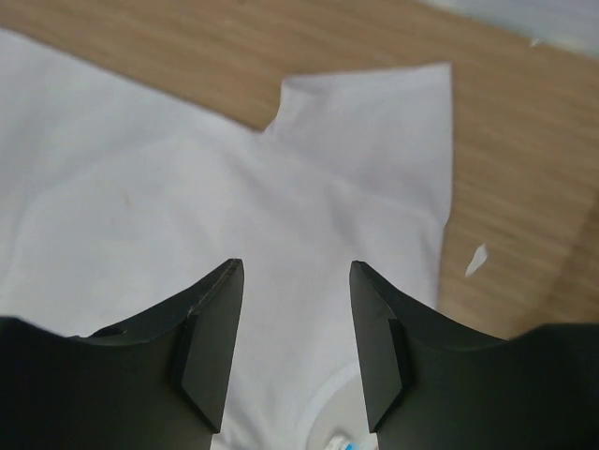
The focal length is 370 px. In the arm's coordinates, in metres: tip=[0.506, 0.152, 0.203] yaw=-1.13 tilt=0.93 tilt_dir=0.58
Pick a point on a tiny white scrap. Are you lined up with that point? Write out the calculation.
Tiny white scrap: at (481, 253)
Going straight down, the gripper lands at: (335, 254)
Gap right in the picture ≈ 0.124 m
Gap up in the picture ≈ 0.002 m
Picture right, in the arm's axes = (cos(yaw), sin(yaw)) = (cos(-1.13), sin(-1.13)) = (0.427, -0.904)
Picture up, in the arm's axes = (-sin(yaw), cos(yaw)) = (0.904, 0.427)
Move = gap right × picture right + gap up × picture up = 0.124 × (0.427, -0.904) + 0.002 × (0.904, 0.427) = (0.055, -0.111) m
Target = tip + move = (0.506, 0.152) + (0.055, -0.111) = (0.561, 0.041) m
Distance to move = √(0.055² + (-0.111)²) = 0.124 m
Lined up (within 0.02 m)? 0.124 ≥ 0.02, so no
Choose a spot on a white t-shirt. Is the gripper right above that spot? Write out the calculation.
White t-shirt: at (134, 187)
Going straight down, the gripper lands at: (335, 254)
Gap right in the picture ≈ -0.204 m
Gap up in the picture ≈ 0.065 m
Picture right, in the arm's axes = (cos(yaw), sin(yaw)) = (cos(-1.13), sin(-1.13)) = (0.427, -0.904)
Picture up, in the arm's axes = (-sin(yaw), cos(yaw)) = (0.904, 0.427)
Move = gap right × picture right + gap up × picture up = -0.204 × (0.427, -0.904) + 0.065 × (0.904, 0.427) = (-0.028, 0.212) m
Target = tip + move = (0.506, 0.152) + (-0.028, 0.212) = (0.478, 0.364) m
Distance to move = √((-0.028)² + 0.212²) = 0.214 m
Lined up (within 0.02 m)? 0.214 ≥ 0.02, so no
